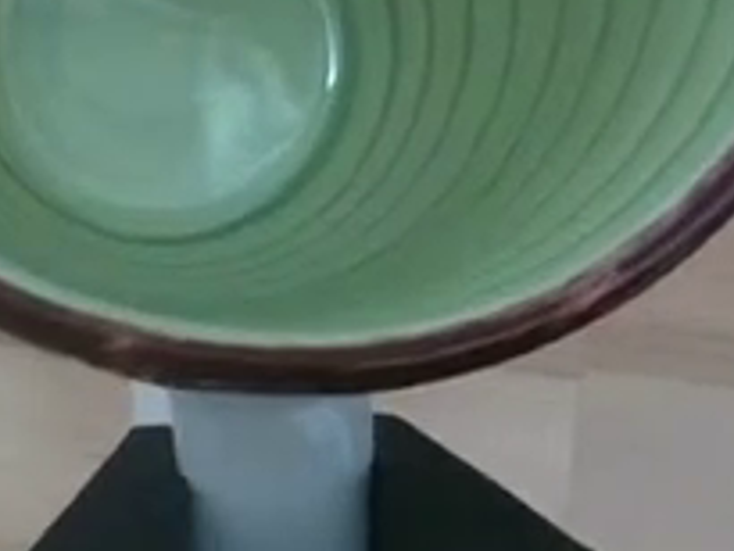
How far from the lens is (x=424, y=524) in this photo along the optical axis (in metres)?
0.09

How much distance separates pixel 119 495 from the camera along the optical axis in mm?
86

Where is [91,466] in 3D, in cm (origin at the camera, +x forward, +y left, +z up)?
(17.0, 4.1, -2.9)

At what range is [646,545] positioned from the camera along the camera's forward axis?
190mm

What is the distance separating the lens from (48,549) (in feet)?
0.25

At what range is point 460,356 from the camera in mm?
85

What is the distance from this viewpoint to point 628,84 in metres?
0.11

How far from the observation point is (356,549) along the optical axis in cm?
9.3

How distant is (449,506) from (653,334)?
11.0cm

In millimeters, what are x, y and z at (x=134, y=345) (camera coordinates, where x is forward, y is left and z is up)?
(77, 16, -5)

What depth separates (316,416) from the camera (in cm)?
9.5

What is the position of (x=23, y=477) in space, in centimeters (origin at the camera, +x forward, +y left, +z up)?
(16.7, 5.1, -3.0)

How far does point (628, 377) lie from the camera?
19.0 cm
